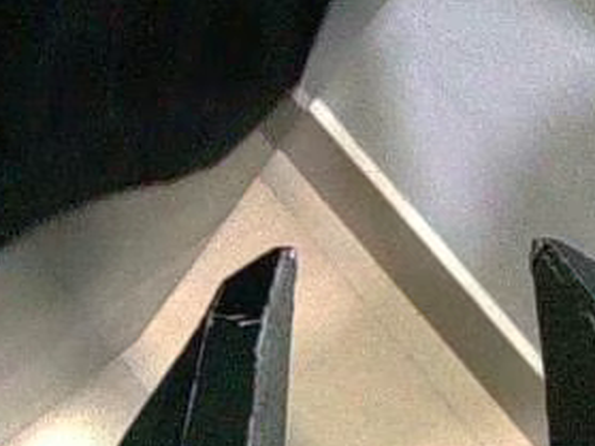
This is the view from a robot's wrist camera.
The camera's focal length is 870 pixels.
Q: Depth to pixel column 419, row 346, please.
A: 86.1 centimeters
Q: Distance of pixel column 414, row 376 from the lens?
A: 84.8 centimeters
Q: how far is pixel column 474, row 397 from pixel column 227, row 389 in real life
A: 82.0 centimeters
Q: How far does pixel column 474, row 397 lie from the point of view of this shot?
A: 86.6 centimeters
